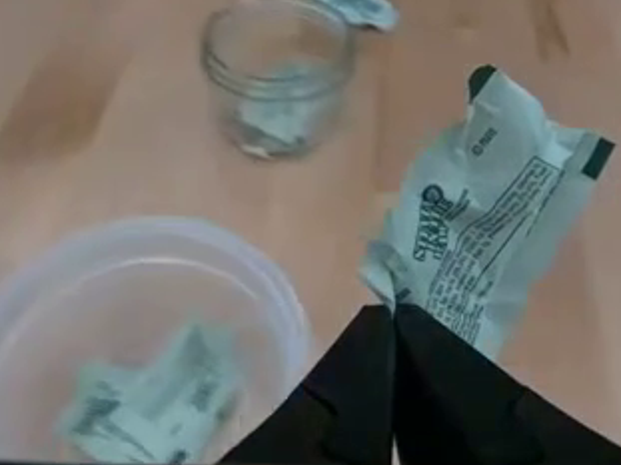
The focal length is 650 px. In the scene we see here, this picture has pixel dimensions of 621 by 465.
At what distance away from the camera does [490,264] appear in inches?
4.46

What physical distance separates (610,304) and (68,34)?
0.321 metres

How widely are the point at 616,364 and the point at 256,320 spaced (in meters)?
0.144

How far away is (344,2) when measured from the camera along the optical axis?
0.397 meters

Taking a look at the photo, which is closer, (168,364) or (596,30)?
(168,364)

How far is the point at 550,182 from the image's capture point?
11.2 centimetres

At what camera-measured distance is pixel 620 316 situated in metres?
0.268

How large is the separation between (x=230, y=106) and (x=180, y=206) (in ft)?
0.171

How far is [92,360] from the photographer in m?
0.234

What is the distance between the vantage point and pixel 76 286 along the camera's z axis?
21.8cm

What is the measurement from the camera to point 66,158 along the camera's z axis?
313mm

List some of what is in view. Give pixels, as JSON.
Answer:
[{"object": "clear plastic cup", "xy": [128, 336]}]

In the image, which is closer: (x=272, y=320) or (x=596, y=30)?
(x=272, y=320)

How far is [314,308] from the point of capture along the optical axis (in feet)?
0.874

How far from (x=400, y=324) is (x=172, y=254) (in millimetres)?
143

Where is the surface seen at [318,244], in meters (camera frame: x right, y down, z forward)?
(0.004, 0.005, 0.286)

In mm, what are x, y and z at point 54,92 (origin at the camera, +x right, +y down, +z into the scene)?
(-137, -75, 343)

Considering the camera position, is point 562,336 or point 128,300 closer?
point 128,300
